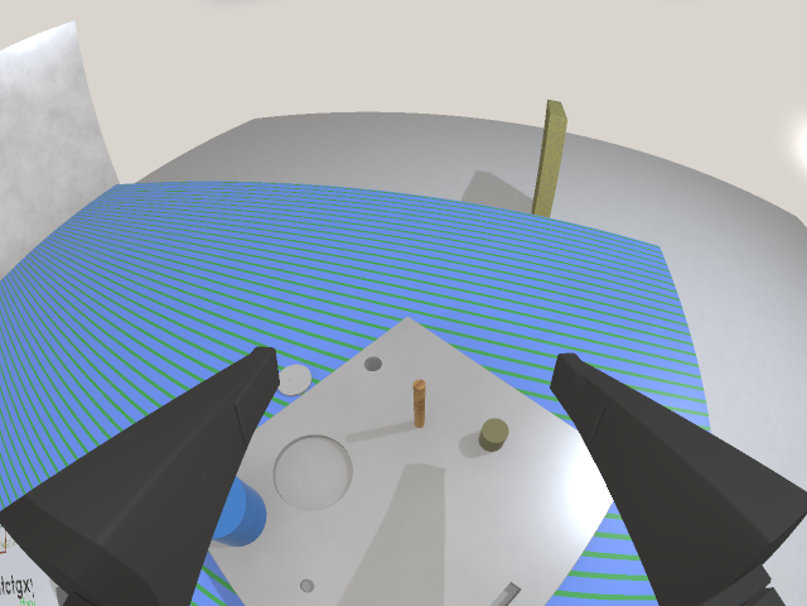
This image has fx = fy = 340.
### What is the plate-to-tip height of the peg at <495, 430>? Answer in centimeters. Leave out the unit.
1

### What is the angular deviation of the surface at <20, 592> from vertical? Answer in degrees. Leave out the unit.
90

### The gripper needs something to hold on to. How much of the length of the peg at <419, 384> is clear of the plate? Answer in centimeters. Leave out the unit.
4

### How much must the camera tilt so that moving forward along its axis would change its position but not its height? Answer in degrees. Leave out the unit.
44

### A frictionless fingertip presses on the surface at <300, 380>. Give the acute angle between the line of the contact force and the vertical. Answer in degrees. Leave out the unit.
1

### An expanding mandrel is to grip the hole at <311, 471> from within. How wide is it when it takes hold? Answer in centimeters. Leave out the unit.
4

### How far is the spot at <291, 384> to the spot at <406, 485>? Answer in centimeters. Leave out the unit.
11

